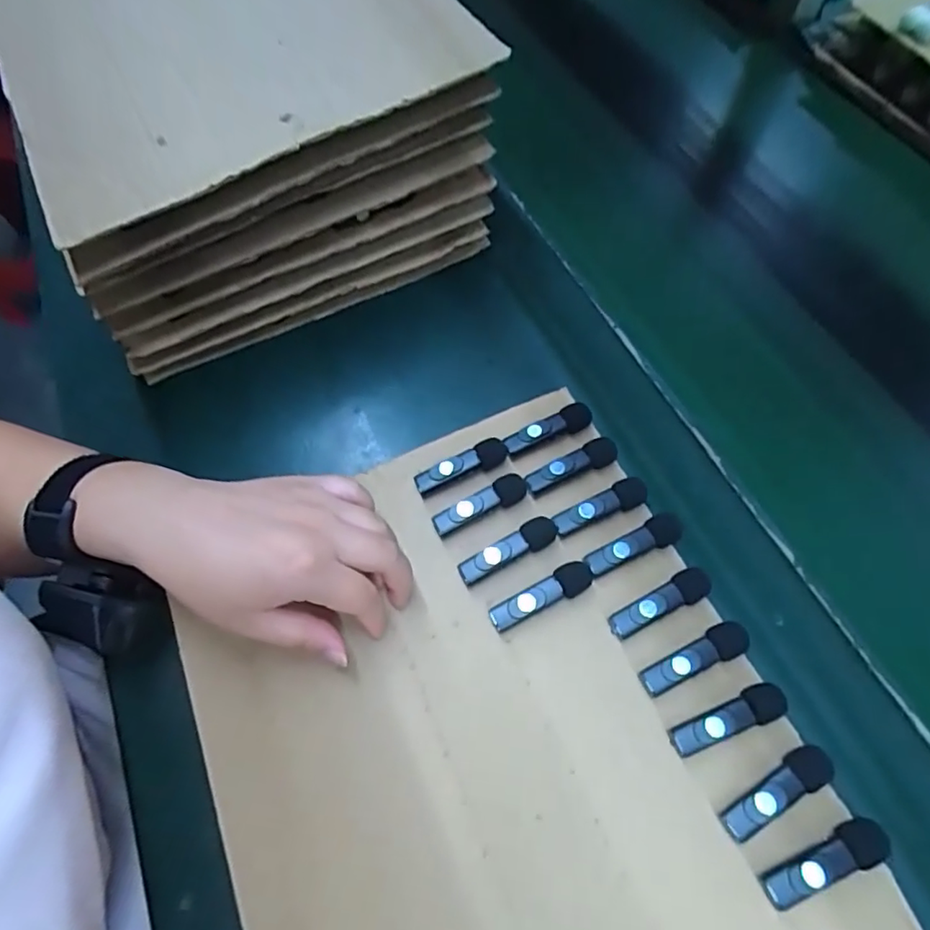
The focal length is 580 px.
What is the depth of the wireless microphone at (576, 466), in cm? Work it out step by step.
Opposite edges: (527, 484), (615, 446)
True size across the line of sight ≈ 6.4 cm
Size in pixels = √((615 − 527)² + (484 − 446)²) = 96 px
Distance = focal length × true size ÷ size in pixels = 580 × 6.4 ÷ 96 = 38.7 cm
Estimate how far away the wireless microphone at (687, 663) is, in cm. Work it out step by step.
Opposite edges: (642, 682), (746, 630)
True size across the line of sight ≈ 6.6 cm
Size in pixels = √((746 − 642)² + (682 − 630)²) = 116 px
Distance = focal length × true size ÷ size in pixels = 580 × 6.6 ÷ 116 = 33.0 cm
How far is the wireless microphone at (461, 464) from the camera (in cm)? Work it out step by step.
Opposite edges: (417, 488), (505, 446)
True size across the line of sight ≈ 6.5 cm
Size in pixels = √((505 − 417)² + (488 − 446)²) = 98 px
Distance = focal length × true size ÷ size in pixels = 580 × 6.5 ÷ 98 = 38.5 cm
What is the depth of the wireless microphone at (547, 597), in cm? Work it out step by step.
Opposite edges: (493, 625), (589, 568)
True size across the line of sight ≈ 6.7 cm
Size in pixels = √((589 − 493)² + (625 − 568)²) = 112 px
Distance = focal length × true size ÷ size in pixels = 580 × 6.7 ÷ 112 = 34.7 cm
